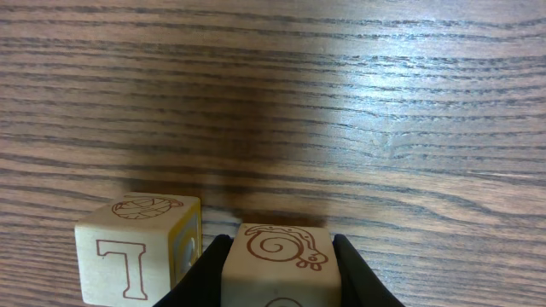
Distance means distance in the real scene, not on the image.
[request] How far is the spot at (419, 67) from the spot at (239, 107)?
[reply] roughly 2.5 inches
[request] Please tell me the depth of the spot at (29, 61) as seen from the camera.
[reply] roughly 4.2 inches
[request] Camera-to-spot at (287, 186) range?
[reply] roughly 4.2 inches
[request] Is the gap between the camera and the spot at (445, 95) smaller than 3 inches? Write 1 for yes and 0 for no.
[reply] 0
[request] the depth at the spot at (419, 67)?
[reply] roughly 3.7 inches
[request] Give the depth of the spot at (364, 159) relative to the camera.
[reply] roughly 4.0 inches
